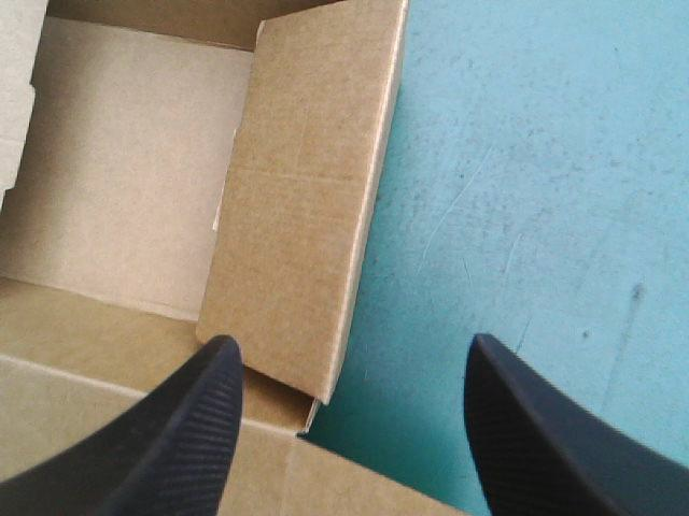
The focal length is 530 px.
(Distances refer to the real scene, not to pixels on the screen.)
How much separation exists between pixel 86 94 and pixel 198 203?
0.346 ft

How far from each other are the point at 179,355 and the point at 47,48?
23.3cm

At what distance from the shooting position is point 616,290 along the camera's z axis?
0.307 metres

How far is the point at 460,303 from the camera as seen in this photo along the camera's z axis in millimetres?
316

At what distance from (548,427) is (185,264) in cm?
28.3

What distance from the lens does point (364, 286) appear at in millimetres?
323

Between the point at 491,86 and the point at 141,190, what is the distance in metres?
0.228

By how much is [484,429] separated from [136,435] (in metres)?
0.065

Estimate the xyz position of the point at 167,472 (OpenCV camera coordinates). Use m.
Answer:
(-0.025, 0.035, 0.078)

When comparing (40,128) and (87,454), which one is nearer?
(87,454)

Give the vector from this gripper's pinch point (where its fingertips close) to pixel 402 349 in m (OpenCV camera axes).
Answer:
(0.034, 0.038, 0.195)

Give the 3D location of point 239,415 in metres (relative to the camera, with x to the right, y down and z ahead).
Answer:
(-0.023, 0.041, 0.121)

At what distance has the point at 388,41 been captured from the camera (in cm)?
21.2

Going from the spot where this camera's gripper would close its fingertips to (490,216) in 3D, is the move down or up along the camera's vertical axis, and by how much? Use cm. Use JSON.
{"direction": "up", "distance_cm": 4.2}

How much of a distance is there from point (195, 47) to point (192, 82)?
0.075 feet

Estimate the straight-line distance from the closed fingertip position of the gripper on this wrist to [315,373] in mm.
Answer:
83

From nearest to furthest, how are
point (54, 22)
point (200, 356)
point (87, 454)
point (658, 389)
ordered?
point (87, 454) < point (200, 356) < point (658, 389) < point (54, 22)

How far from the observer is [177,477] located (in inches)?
3.21

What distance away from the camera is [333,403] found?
1.044 feet

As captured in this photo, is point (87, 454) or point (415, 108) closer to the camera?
point (87, 454)

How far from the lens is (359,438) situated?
1.033 feet

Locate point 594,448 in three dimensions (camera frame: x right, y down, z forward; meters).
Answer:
(0.035, 0.030, 0.075)

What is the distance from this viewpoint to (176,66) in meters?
0.345

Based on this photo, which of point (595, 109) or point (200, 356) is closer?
point (200, 356)

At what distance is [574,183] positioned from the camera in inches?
12.41

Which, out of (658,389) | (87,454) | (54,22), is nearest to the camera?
(87,454)

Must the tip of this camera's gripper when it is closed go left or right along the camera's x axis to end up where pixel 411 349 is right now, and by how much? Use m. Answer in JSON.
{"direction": "right", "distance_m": 0.039}
